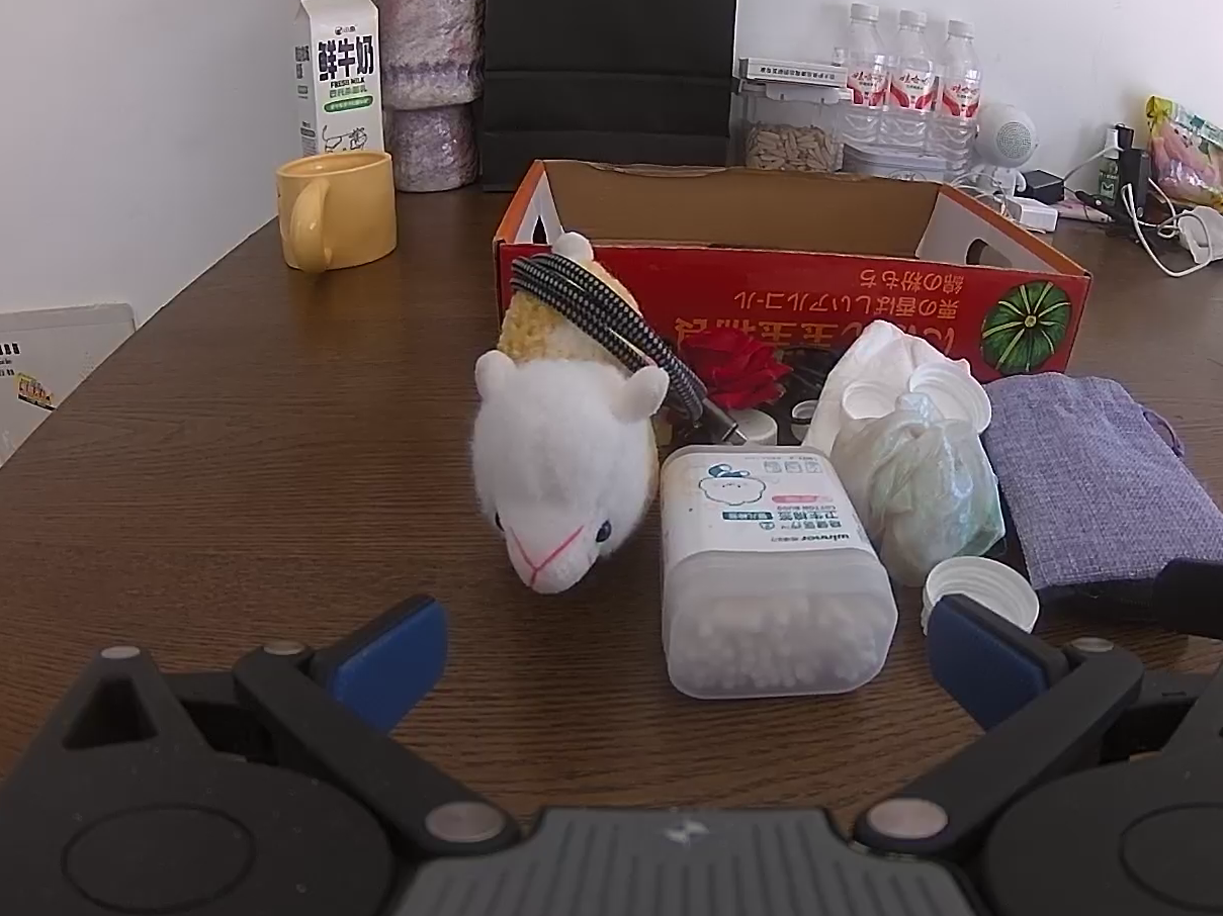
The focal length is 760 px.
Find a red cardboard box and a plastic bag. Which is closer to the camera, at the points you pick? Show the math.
Red cardboard box: pixel (780, 258), depth ~ 36.2 cm
Plastic bag: pixel (914, 472), depth ~ 24.5 cm
Comparison: 24.5 < 36.2
Closer to the camera: plastic bag
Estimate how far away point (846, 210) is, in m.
0.582
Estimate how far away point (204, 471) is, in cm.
29.3
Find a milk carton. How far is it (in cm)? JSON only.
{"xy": [336, 48], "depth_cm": 60.2}
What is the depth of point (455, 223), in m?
0.641
